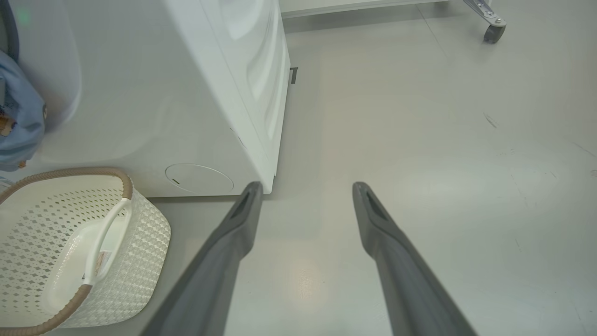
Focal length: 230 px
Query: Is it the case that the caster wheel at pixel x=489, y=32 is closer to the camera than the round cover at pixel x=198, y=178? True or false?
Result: false
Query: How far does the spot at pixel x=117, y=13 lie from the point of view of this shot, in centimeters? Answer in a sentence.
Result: The spot at pixel x=117, y=13 is at a depth of 17.8 centimeters.
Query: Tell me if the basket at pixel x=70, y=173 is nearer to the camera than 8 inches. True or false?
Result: false
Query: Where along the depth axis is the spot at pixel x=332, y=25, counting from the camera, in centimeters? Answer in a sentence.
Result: The camera is separated from the spot at pixel x=332, y=25 by 86.1 centimeters.
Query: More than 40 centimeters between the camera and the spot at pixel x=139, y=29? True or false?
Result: false
